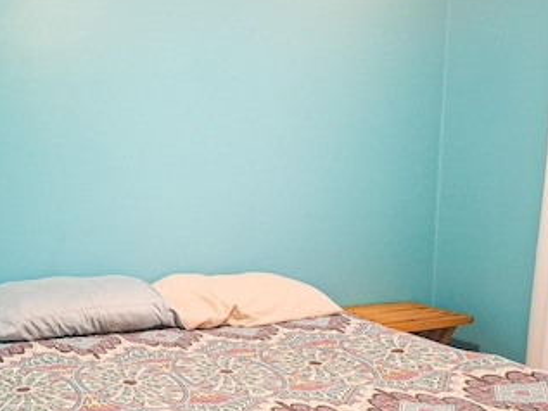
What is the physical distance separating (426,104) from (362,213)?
627 mm

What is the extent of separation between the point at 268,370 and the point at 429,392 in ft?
1.59

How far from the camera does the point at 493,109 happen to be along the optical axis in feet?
11.9

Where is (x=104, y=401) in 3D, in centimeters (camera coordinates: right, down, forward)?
(-46, 53, 199)

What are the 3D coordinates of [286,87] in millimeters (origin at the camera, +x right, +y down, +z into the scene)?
(46, -531, 3490)

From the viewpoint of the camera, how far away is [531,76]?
135 inches

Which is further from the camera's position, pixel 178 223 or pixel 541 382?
pixel 178 223

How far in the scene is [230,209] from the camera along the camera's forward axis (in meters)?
3.38

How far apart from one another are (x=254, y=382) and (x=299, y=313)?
84 cm

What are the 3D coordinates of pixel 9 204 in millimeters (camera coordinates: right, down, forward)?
(-1046, -6, 2891)

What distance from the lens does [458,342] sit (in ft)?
12.4

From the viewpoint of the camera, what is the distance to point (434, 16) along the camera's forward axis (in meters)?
3.83

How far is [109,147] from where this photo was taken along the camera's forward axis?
3.09 m

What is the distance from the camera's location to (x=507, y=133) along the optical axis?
11.6 ft

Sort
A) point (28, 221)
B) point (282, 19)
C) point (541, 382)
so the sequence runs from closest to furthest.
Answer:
point (541, 382), point (28, 221), point (282, 19)

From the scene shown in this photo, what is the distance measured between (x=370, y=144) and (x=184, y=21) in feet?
3.54

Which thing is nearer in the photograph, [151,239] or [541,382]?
[541,382]

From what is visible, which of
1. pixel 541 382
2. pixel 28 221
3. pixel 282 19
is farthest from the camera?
pixel 282 19

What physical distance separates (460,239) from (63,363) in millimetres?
2153

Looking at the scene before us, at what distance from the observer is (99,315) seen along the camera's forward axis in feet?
8.74

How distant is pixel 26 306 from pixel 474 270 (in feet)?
6.95

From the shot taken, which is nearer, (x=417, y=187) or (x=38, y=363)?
(x=38, y=363)

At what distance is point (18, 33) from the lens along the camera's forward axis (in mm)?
2887
